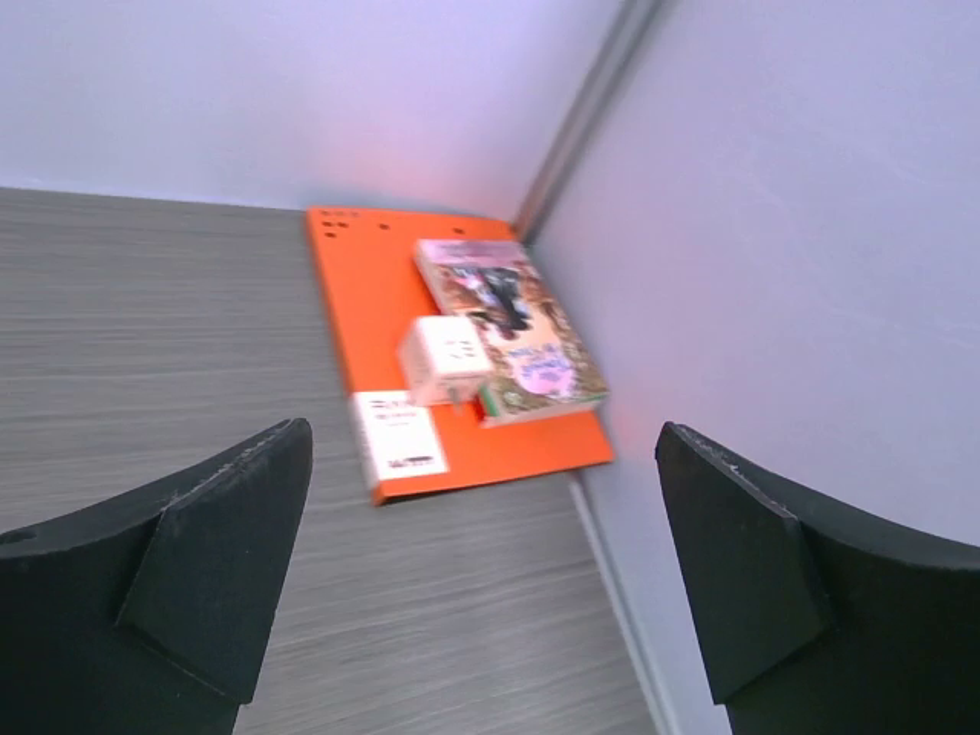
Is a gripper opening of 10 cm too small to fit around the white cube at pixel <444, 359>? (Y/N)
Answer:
N.
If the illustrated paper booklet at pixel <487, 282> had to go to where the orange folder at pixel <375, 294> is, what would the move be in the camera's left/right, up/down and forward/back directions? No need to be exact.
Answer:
Left 10 cm, down 2 cm and back 3 cm.
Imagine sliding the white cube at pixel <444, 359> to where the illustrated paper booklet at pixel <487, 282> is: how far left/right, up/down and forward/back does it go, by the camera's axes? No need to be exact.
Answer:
Right 3 cm, up 8 cm and forward 11 cm.
